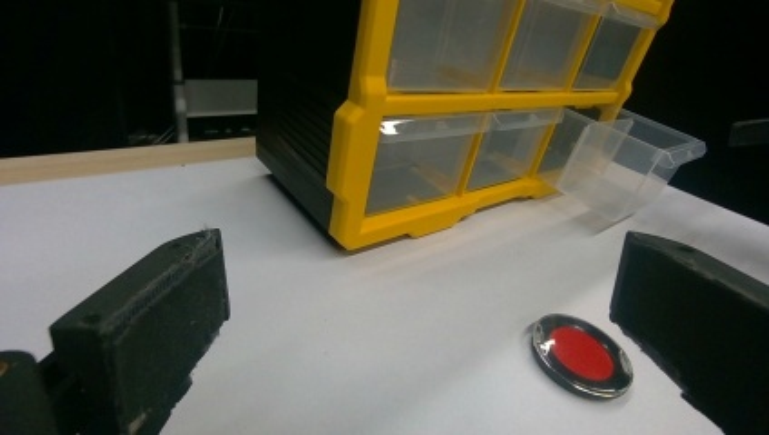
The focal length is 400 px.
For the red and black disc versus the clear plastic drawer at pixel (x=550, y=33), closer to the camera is the red and black disc.
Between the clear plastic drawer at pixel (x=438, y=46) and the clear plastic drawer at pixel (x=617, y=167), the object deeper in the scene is the clear plastic drawer at pixel (x=617, y=167).
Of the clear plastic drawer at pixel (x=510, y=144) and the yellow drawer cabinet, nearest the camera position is the yellow drawer cabinet.
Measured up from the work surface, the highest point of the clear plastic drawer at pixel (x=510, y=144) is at 0.102 meters.
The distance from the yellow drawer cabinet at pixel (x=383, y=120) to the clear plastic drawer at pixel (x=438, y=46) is 0.062 meters.
